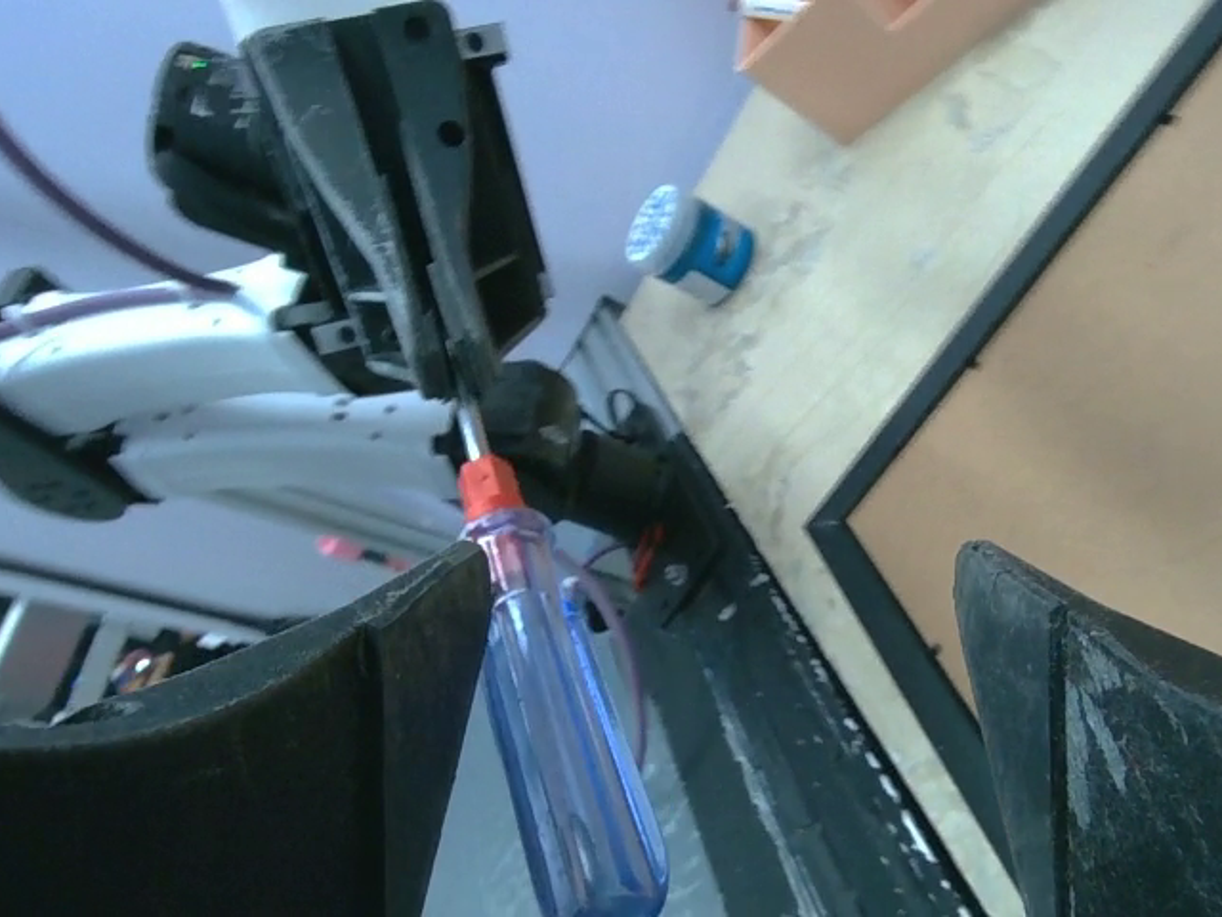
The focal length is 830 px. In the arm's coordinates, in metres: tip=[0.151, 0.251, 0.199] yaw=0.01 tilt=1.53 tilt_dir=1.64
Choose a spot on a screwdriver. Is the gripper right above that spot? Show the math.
Screwdriver: pixel (589, 826)
Spot straight below the gripper: (1212, 729)
Error right in the image: about -0.005 m
Error up in the image: about -0.048 m
Image right, in the arm's axes = (cos(yaw), sin(yaw)) = (cos(0.01), sin(0.01)) = (1.000, 0.010)
Image up, in the arm's axes = (-sin(yaw), cos(yaw)) = (-0.010, 1.000)
Move = error right * image right + error up * image up = -0.005 * (1.000, 0.010) + (-0.048) * (-0.010, 1.000) = (-0.005, -0.048) m
Goal = tip + move = (0.151, 0.251) + (-0.005, -0.048) = (0.146, 0.203) m
Distance to move = sqrt((-0.005)^2 + (-0.048)^2) = 0.048 m
Lined up (within 0.02 m)? 0.048 >= 0.02, so no
